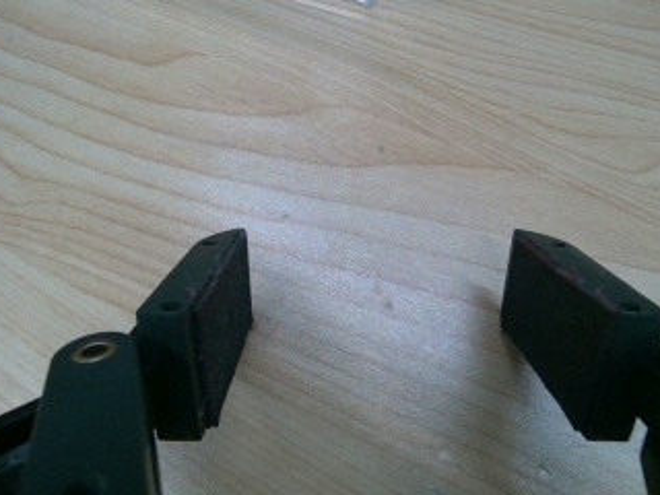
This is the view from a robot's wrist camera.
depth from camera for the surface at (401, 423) It's 9.7 cm away.
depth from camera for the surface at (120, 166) It's 13.2 cm away.
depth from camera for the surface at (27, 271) It's 11.6 cm away.
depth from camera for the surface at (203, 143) It's 13.6 cm away.
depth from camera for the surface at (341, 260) It's 11.6 cm away.
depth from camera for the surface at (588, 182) It's 12.7 cm away.
